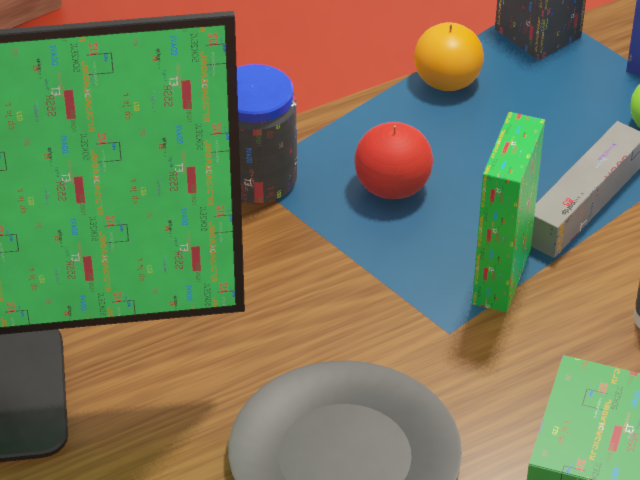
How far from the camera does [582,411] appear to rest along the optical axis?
1.862m

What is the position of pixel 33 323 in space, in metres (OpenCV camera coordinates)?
(-0.268, 0.078, 1.842)

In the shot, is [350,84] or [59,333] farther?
[350,84]

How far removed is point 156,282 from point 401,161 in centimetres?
35.3

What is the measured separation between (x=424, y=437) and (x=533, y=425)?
0.357 ft

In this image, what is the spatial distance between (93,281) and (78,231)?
6.6cm

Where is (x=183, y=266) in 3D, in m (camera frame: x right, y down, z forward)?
(-0.126, 0.024, 1.816)

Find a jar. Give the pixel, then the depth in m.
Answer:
[266,133], 2.030 m

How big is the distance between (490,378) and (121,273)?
38.5cm

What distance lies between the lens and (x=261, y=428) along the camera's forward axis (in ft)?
6.137

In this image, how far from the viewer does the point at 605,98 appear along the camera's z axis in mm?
2231

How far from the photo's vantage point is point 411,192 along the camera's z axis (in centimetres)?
208.2

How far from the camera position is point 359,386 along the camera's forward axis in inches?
75.16

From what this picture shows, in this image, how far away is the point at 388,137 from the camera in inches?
81.39

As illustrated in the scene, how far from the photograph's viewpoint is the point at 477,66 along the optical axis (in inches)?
86.81

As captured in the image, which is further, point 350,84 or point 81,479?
point 350,84

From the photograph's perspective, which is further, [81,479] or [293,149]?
[293,149]

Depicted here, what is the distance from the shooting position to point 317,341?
77.35 inches
